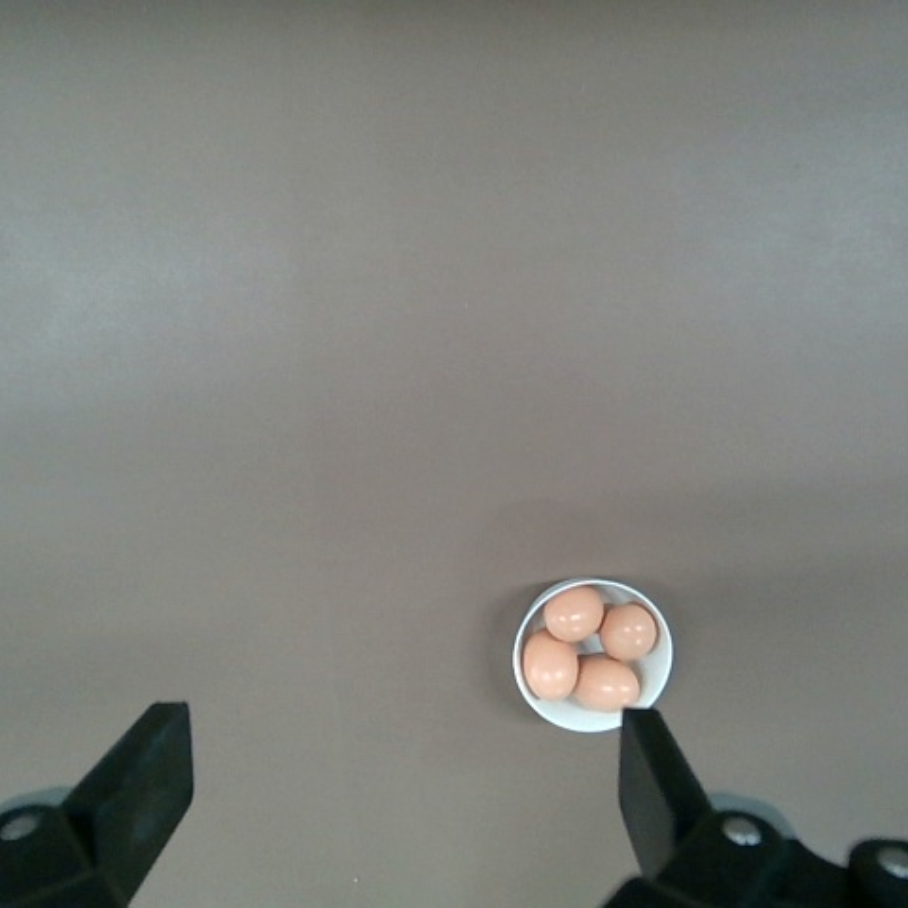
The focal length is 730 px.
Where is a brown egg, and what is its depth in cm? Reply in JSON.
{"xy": [630, 628], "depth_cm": 54.3}
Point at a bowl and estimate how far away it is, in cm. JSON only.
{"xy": [566, 714], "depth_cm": 55.6}
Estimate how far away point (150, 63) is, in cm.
52.2
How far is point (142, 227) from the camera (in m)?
0.538
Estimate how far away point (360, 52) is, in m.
0.525
